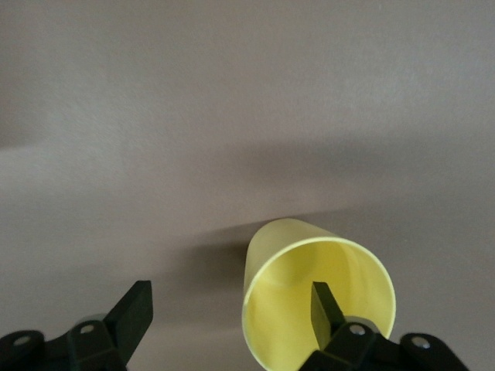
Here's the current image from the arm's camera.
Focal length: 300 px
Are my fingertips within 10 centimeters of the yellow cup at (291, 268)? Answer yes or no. yes
